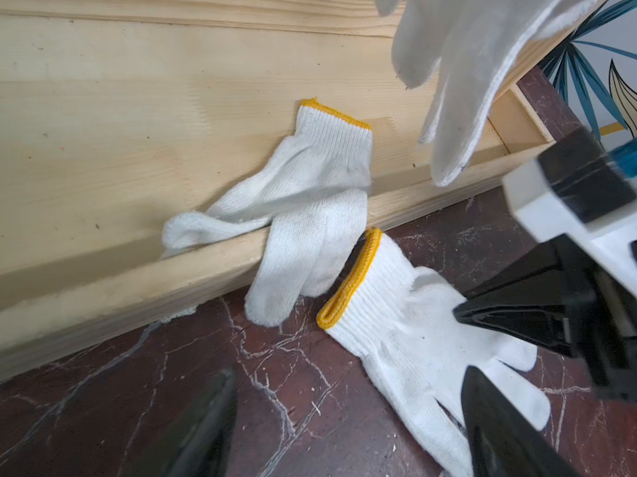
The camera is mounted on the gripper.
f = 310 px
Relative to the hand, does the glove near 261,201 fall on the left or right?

left

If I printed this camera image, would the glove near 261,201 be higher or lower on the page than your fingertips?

higher

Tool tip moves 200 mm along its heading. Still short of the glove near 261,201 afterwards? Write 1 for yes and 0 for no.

0

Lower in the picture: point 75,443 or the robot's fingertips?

point 75,443

